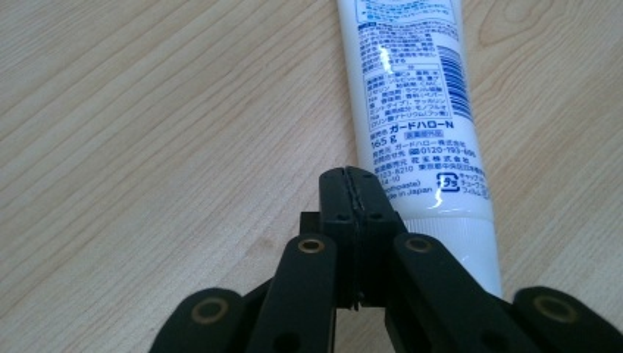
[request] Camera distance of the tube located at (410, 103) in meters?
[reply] 0.105m.
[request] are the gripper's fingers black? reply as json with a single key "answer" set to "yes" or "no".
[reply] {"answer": "yes"}
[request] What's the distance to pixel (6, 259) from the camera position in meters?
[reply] 0.123m.
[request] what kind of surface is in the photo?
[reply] it's a light surface with a wood grain look.
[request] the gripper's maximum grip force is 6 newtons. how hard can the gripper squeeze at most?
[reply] it can squeeze with up to 6 newtons.
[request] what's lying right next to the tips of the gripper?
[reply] a white tube with blue print
